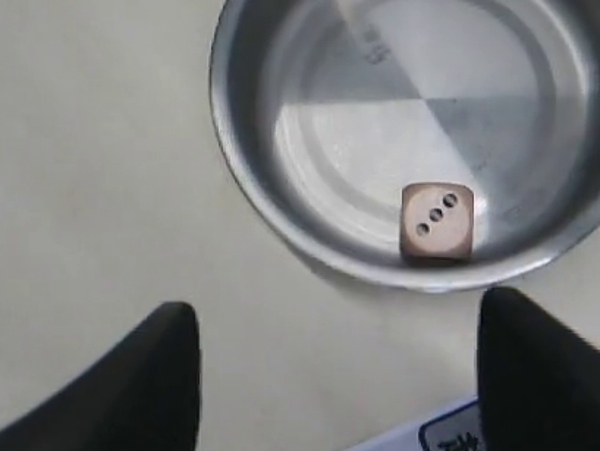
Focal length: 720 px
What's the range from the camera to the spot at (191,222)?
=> Estimated at 33.2 cm.
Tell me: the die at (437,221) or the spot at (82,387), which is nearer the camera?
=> The spot at (82,387) sits closer.
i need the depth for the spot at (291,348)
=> 31.7 cm from the camera.
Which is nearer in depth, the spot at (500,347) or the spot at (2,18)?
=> The spot at (500,347) is closer to the camera.
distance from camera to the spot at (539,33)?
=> Approximately 32.2 cm.
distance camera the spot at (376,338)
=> I'd estimate 31.3 cm.
